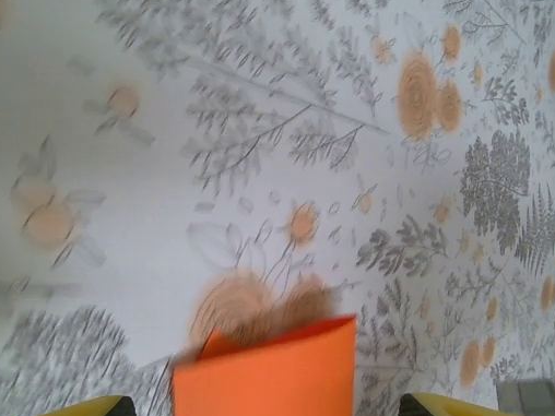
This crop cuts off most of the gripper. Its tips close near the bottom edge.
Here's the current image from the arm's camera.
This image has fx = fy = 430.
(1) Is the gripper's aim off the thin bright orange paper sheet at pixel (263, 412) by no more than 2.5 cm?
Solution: no
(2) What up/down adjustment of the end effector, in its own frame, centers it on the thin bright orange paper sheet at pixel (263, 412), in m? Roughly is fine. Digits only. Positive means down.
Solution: 0.06
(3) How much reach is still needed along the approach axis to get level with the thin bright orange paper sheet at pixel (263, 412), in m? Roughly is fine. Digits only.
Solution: 0.06
